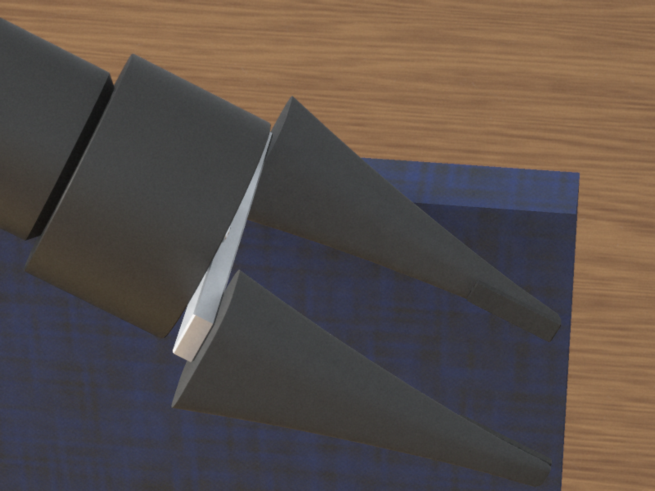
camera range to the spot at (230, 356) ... 63.7 cm
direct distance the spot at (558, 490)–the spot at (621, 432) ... 129.2 cm
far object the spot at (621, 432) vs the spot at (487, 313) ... the spot at (621, 432)
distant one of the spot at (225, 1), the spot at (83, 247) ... the spot at (225, 1)
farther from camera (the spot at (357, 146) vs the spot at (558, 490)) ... the spot at (357, 146)
